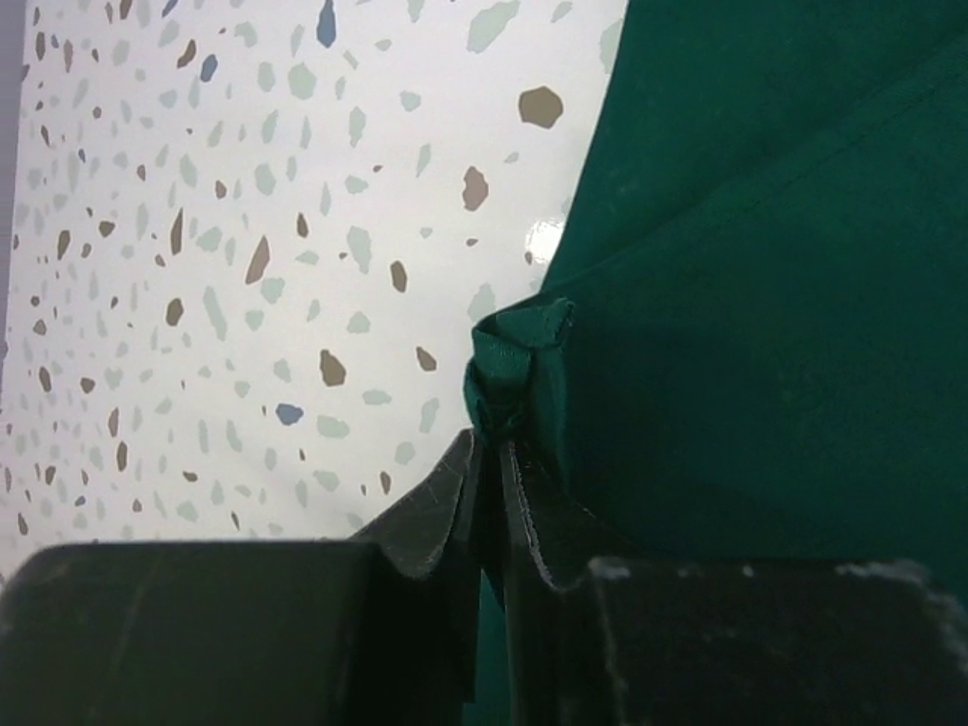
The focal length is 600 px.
The lateral offset of the green cloth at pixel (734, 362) from the gripper fingertips is 0.070 meters to the right.
The approach depth from the fingertips to the green cloth is about 0.030 meters.
